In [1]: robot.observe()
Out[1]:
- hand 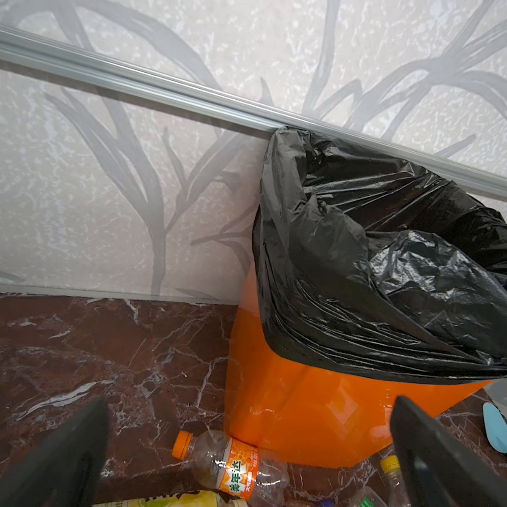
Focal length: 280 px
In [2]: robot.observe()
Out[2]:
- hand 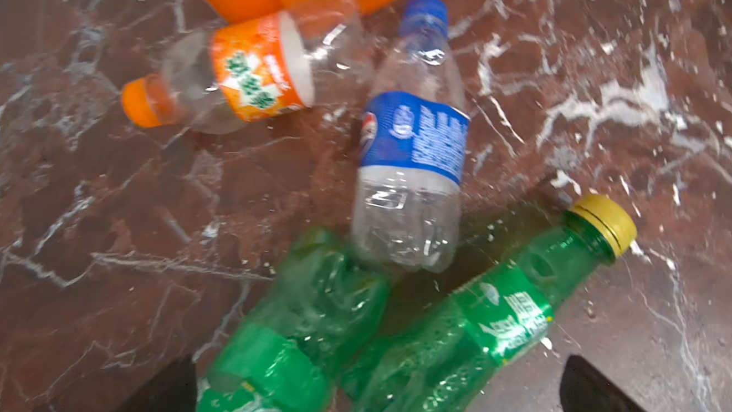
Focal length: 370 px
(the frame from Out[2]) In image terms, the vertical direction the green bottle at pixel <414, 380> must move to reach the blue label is up.
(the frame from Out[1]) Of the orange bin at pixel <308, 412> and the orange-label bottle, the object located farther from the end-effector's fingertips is the orange-label bottle.
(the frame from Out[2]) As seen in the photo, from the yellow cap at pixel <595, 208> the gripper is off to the left.
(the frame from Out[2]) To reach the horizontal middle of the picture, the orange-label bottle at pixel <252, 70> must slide right.
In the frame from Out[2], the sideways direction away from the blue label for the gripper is left.
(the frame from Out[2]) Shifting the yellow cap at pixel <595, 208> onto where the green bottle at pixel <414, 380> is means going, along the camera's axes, 9.2 centimeters left, 6.5 centimeters down and 2.6 centimeters back.
